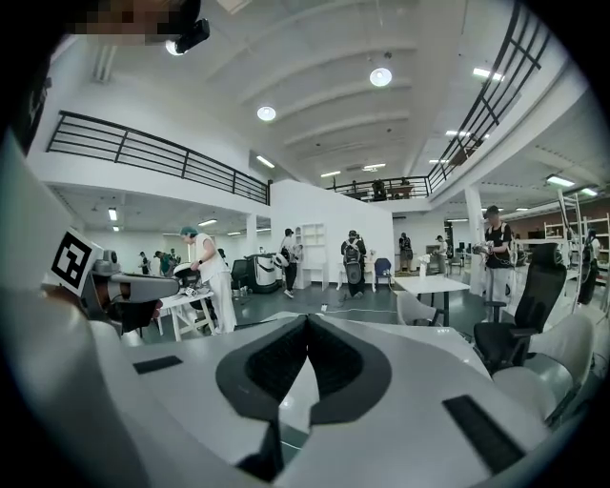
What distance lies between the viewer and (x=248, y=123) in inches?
161.47

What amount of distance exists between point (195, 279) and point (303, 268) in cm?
300.3

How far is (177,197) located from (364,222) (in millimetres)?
4716

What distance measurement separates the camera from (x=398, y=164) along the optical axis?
22.864ft

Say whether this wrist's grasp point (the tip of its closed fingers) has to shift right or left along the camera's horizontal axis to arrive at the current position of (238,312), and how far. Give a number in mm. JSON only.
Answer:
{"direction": "left", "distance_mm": 1424}

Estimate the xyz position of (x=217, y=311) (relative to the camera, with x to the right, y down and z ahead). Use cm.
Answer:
(-122.6, 89.8, 169.0)

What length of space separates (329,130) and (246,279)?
6564 mm

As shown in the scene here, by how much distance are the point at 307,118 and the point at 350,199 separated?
3.987m

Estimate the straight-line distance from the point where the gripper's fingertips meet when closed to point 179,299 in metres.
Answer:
1.754

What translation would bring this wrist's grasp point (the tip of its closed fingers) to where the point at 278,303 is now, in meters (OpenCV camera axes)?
(-0.656, 1.286, 3.055)

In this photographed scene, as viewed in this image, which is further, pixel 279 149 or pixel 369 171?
pixel 369 171

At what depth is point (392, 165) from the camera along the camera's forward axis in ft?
23.518

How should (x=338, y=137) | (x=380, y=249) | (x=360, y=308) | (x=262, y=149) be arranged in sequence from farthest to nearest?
(x=338, y=137) > (x=262, y=149) > (x=380, y=249) > (x=360, y=308)

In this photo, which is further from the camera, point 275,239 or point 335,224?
point 275,239

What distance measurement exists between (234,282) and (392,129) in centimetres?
815.4

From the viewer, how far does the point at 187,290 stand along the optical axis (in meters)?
1.224

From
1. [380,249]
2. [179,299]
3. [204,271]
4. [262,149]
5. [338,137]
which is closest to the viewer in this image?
[179,299]

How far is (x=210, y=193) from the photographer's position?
3.076 metres

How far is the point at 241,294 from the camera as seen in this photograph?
3.737m

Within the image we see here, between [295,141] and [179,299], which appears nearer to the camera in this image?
[179,299]

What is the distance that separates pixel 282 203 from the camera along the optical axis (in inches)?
197.68

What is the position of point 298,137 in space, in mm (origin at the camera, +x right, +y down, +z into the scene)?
(-402, -4939, 5715)

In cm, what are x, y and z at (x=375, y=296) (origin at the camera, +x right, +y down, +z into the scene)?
(158.9, 121.3, 312.3)

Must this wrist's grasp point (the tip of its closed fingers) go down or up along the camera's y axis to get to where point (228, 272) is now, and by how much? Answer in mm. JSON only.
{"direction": "down", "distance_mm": 301}

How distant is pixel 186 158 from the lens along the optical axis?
2.540 meters

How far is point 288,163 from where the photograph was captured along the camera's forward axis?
6.613 m

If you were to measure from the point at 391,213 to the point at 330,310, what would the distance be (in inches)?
123.07
